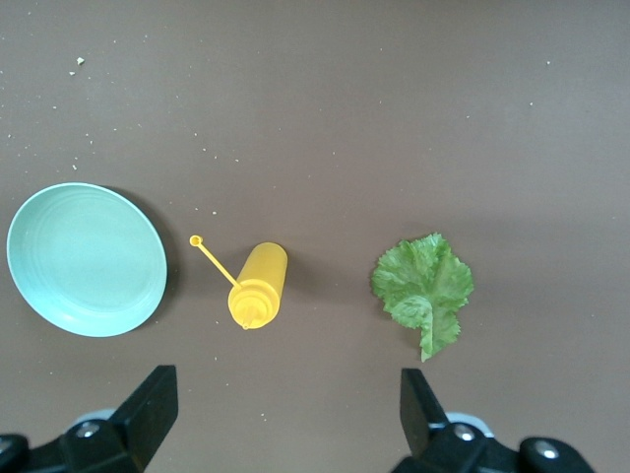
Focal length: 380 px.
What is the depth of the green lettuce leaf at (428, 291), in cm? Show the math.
True span ≈ 14.5 cm
Edges: (394, 246), (459, 332)
Span in the image = √((459 − 394)² + (332 − 246)²) = 108 px
Depth = focal length × true span / span in the image = 380 × 14.5 / 108 = 51.0 cm
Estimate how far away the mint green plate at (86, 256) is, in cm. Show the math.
True span ≈ 20.0 cm
Edges: (27, 200), (146, 319)
Span in the image = √((146 − 27)² + (319 − 200)²) = 168 px
Depth = focal length × true span / span in the image = 380 × 20.0 / 168 = 45.2 cm
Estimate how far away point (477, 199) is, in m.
0.465
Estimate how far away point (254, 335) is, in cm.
51.5
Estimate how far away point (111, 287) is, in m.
0.498
